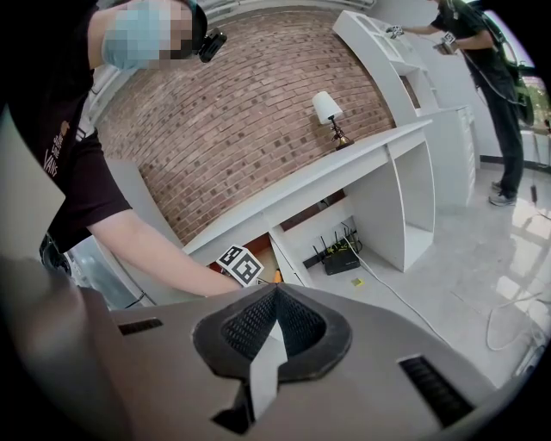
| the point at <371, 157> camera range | 37.0 cm. |
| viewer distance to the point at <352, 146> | 59.5 cm. |
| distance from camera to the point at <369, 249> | 89.7 cm. |
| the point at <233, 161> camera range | 84.4 cm. |
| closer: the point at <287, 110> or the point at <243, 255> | The point at <243, 255>. |
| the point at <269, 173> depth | 89.6 cm. |
